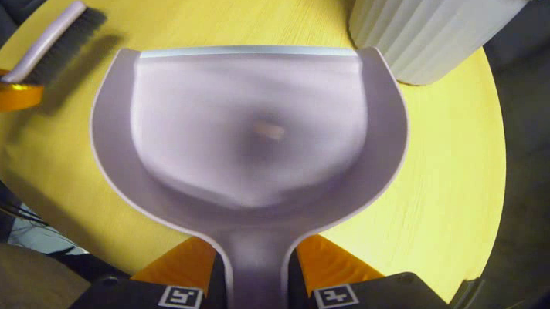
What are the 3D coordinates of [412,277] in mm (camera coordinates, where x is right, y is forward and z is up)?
(55, 75, -58)

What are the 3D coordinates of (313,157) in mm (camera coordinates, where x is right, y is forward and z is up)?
(27, 171, -3)

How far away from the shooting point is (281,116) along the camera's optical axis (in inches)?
6.85

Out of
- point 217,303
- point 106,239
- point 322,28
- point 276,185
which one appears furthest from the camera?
point 322,28

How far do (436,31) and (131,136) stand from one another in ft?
1.008

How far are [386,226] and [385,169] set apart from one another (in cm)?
14.9

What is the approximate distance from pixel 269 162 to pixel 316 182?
0.036 m

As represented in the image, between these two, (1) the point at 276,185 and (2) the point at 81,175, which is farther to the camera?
(2) the point at 81,175

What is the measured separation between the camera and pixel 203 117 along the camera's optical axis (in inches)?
6.74

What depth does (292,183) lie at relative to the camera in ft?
0.549

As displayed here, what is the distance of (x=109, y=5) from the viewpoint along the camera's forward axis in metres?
0.299

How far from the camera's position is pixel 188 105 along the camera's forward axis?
0.171 metres

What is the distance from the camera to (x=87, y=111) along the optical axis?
0.824ft

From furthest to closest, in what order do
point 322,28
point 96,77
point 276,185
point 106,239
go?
point 322,28 > point 96,77 > point 106,239 > point 276,185

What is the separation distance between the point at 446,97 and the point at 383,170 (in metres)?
0.271

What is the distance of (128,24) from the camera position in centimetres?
29.1

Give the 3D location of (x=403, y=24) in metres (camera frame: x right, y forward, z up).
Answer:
(0.148, 0.211, 0.155)

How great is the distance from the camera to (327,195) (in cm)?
16.2

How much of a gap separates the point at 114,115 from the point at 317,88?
0.150 metres

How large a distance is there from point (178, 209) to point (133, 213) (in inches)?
5.23

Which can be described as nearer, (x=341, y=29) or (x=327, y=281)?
(x=327, y=281)

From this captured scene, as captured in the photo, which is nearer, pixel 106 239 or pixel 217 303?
pixel 217 303

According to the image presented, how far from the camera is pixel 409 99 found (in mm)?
295
